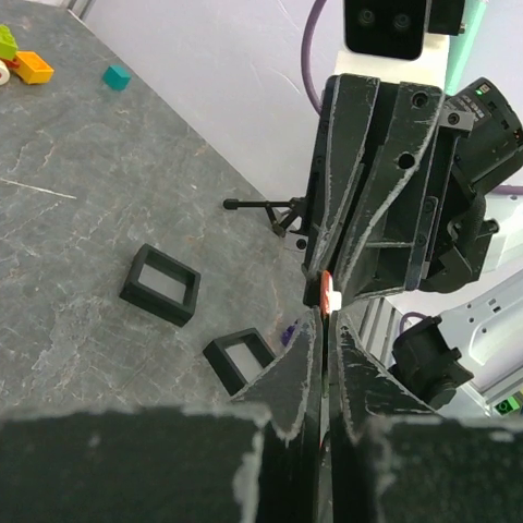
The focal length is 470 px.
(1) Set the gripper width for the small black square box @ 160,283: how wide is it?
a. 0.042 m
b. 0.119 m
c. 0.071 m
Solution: c.
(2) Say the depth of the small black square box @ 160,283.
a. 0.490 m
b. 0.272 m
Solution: a.
